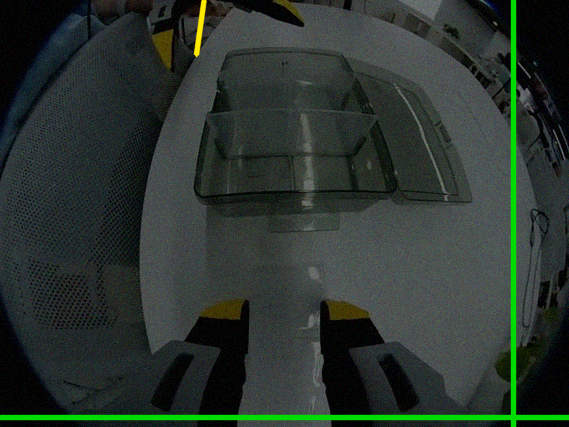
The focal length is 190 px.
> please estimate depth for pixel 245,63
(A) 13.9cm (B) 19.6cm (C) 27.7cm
(A) 13.9cm
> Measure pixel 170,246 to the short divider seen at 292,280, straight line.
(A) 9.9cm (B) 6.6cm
(A) 9.9cm
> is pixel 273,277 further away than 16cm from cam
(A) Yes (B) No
(B) No
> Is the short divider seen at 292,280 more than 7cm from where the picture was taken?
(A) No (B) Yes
(B) Yes
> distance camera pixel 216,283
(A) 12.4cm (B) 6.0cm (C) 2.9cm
(A) 12.4cm
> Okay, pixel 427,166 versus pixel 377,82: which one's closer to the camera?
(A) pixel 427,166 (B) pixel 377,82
(A) pixel 427,166
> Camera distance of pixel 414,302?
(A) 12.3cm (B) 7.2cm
(A) 12.3cm
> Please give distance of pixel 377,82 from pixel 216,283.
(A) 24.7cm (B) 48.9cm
(A) 24.7cm
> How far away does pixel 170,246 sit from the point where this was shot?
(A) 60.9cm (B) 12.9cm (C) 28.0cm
(B) 12.9cm
